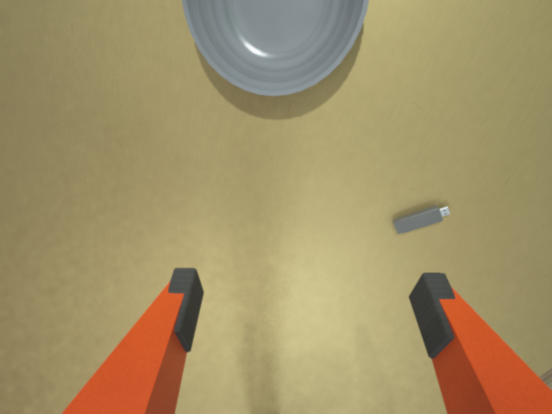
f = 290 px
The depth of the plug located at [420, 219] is 257 mm.
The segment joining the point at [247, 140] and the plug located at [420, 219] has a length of 167 mm.
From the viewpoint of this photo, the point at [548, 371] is 1287 mm away.
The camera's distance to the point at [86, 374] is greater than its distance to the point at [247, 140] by 235 mm.
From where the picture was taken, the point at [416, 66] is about 210 mm away.
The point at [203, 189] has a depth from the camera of 287 mm.
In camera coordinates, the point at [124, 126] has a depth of 269 mm.
